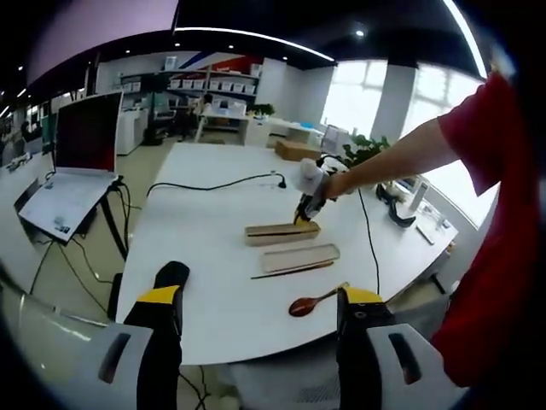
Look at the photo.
Comparing point (277,99) with point (403,286), the object at greater depth is point (277,99).
The lid at (299,256) lies at roughly 18.1 inches from the camera.
From the viewpoint of this photo, point (158,113) is 139.9 inches away.
Point (139,126) lies at a distance from the spoon at (316,300) of about 171.7 inches.
Relative to the camera, the spoon at (316,300) sits at a depth of 13.6 inches.
Point (186,125) is more remote from the camera than point (330,217) by 134.0 inches.
